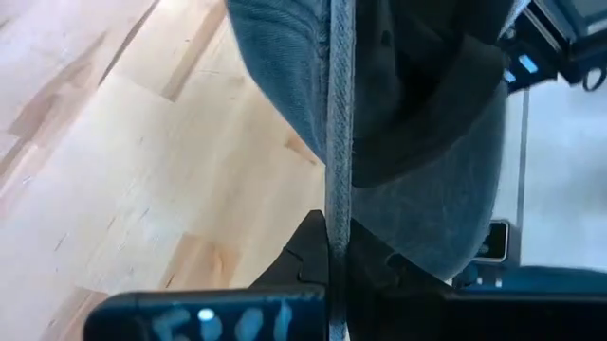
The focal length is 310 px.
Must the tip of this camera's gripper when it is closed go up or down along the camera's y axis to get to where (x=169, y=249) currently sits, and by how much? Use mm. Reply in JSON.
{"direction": "down", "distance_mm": 31}

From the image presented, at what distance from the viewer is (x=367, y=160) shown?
0.15 metres

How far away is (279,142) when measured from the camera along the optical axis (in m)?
0.25

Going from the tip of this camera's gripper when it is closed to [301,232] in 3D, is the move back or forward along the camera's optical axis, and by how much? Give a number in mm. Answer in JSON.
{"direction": "back", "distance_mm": 21}

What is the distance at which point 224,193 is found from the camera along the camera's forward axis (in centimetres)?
22.4

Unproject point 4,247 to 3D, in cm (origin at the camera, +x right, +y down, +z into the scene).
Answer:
(-15.9, 3.9, 16.1)

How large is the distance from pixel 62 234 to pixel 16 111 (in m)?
0.07

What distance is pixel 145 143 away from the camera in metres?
0.20

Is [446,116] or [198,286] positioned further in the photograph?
[198,286]

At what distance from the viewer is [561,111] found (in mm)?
2340

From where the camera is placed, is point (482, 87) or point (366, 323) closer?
point (366, 323)

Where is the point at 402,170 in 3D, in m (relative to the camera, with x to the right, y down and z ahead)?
(0.050, -0.001, 0.159)

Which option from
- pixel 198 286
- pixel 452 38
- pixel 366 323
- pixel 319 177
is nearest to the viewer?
pixel 366 323

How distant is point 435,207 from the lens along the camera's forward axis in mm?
177

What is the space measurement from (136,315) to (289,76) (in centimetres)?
7.7

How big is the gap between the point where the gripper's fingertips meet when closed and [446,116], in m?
0.09

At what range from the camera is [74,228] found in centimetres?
17.7

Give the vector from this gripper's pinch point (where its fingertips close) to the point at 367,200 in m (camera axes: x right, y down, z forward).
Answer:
(0.023, -0.005, 0.056)

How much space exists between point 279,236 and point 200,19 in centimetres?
18.0

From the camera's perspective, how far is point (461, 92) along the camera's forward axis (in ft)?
0.50

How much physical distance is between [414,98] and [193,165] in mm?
151

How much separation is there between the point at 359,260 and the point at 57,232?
18.4cm

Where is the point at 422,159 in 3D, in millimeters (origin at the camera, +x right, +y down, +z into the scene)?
(61, -7, 160)

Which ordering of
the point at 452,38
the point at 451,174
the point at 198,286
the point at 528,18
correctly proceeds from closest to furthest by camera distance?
the point at 452,38 < the point at 451,174 < the point at 198,286 < the point at 528,18

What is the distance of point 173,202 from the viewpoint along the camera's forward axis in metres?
0.20

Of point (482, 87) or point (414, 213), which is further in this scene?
point (414, 213)

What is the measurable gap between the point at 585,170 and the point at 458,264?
9.920 ft
